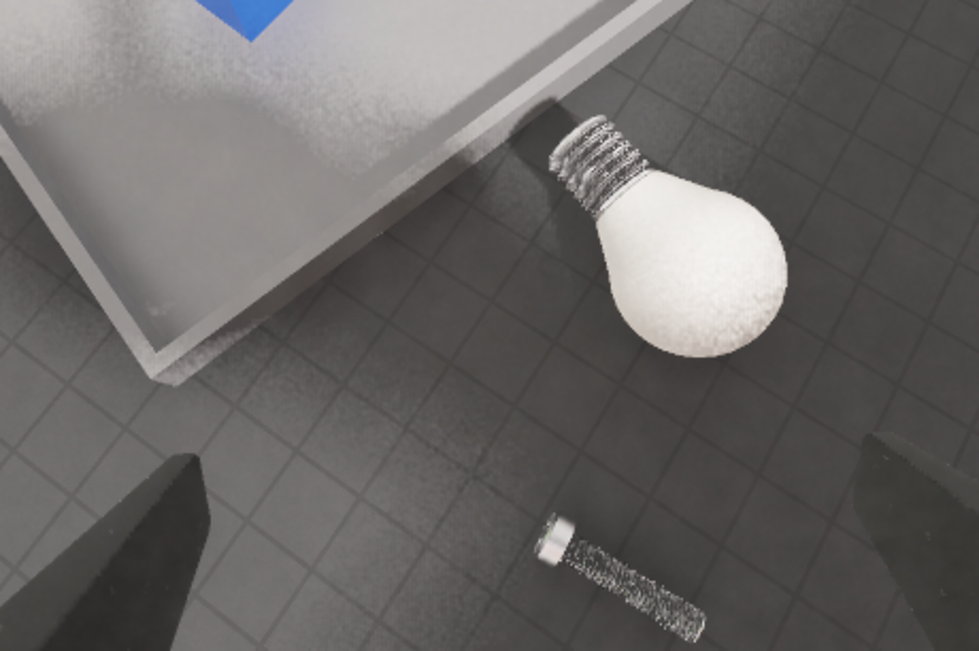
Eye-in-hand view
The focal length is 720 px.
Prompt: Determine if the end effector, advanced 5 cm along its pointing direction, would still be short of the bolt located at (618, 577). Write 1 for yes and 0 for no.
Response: 1

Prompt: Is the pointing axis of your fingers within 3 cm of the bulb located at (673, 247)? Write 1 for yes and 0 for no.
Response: 0

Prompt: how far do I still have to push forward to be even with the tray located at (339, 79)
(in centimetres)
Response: Approx. 18.4 cm.

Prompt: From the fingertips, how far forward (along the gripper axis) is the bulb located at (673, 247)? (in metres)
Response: Approx. 0.096 m.

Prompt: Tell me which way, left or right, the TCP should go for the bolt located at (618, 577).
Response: Right.

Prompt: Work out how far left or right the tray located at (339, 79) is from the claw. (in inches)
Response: Left by 2.2 in.

